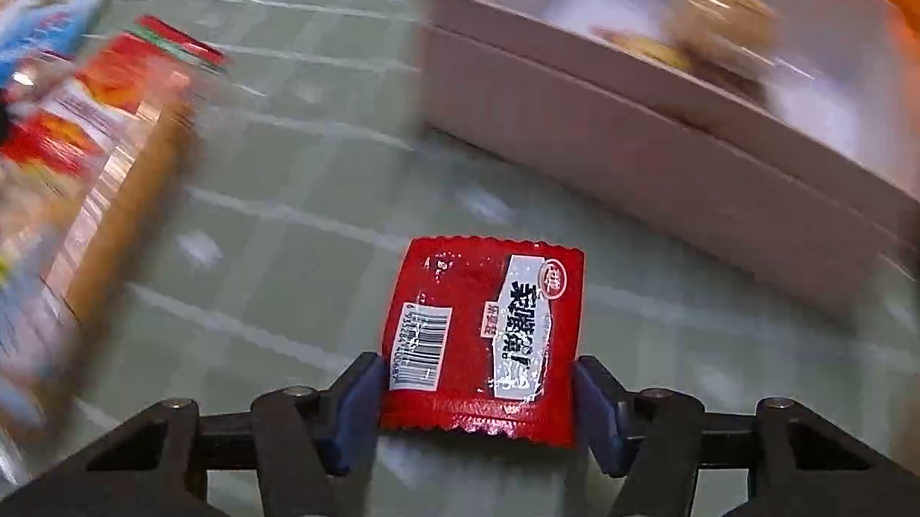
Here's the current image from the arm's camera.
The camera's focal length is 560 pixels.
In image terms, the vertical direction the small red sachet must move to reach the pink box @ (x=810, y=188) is up.
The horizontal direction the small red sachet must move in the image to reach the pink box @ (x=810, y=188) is right.
